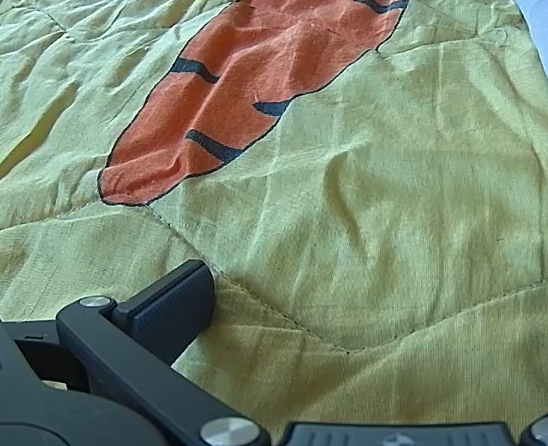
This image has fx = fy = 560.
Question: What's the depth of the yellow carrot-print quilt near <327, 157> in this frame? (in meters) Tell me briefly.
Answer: I'd estimate 0.186 meters.

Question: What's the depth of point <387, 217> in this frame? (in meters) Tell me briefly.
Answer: I'd estimate 0.166 meters.

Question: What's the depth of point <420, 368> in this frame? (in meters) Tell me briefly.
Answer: I'd estimate 0.131 meters.

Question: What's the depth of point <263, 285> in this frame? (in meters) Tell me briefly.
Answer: I'd estimate 0.157 meters.

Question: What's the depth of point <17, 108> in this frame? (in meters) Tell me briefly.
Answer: I'd estimate 0.239 meters.

